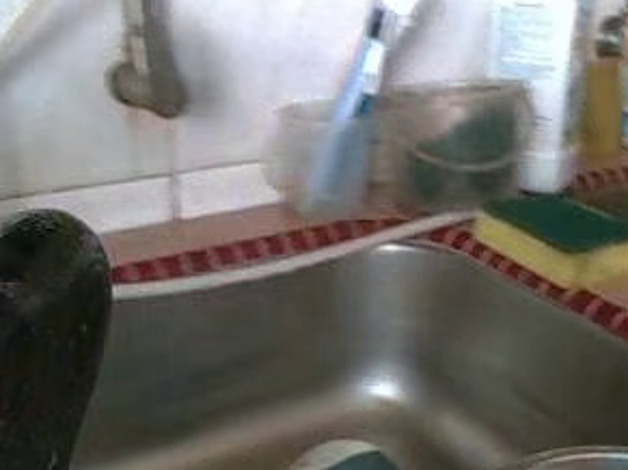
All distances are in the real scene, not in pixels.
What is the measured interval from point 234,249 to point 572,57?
0.982 ft

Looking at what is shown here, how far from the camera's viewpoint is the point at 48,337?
0.083m

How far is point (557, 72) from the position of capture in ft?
2.196

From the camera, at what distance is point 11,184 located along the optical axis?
1.915 feet

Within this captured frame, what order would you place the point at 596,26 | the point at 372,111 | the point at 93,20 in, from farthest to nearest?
the point at 596,26 → the point at 372,111 → the point at 93,20

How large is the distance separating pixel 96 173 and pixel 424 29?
0.289m

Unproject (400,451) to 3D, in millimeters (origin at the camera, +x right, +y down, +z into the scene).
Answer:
(61, 154, 630)

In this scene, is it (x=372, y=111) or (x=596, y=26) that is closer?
(x=372, y=111)

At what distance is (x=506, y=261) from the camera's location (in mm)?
582

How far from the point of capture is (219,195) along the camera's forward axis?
66.3 cm

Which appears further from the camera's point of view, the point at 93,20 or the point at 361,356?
the point at 361,356

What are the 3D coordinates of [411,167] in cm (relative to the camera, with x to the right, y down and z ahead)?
(7.0, -5.0, 63.5)

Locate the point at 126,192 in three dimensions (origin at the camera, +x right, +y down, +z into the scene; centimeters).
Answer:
(-13.5, -3.1, 62.6)

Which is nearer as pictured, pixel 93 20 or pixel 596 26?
pixel 93 20

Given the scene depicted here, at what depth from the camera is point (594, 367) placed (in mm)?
523

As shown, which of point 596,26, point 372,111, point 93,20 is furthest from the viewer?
point 596,26

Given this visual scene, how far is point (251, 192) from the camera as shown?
673mm

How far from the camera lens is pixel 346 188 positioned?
65.0 cm

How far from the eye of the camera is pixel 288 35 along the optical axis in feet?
2.131

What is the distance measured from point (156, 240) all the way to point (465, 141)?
0.231m

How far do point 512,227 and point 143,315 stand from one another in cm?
24.8

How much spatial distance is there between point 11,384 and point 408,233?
56.8 cm
